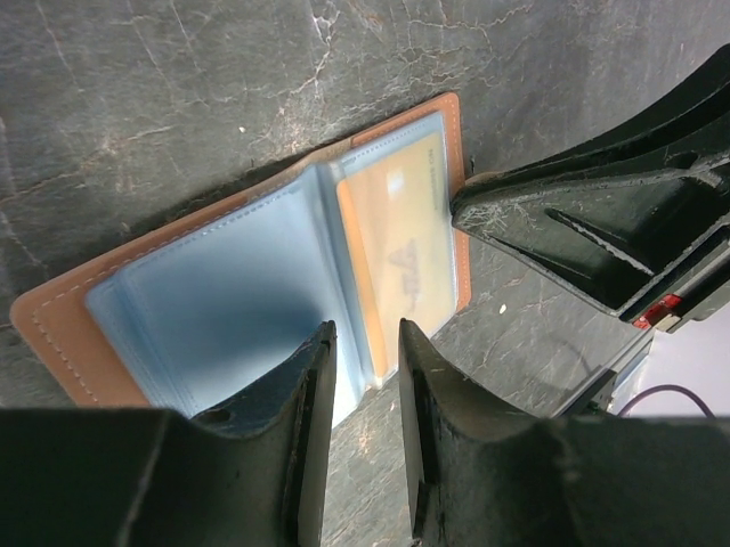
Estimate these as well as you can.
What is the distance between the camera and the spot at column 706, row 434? 3.2 cm.
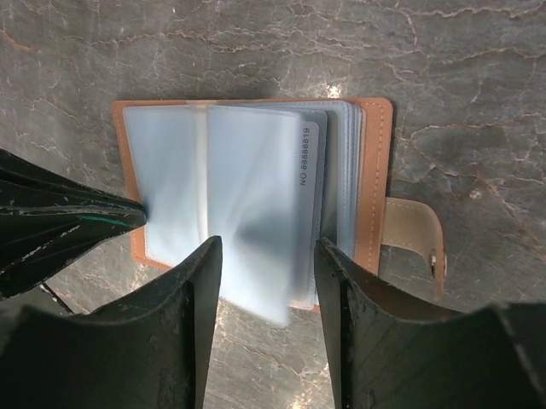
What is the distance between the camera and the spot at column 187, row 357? 8.7 cm.
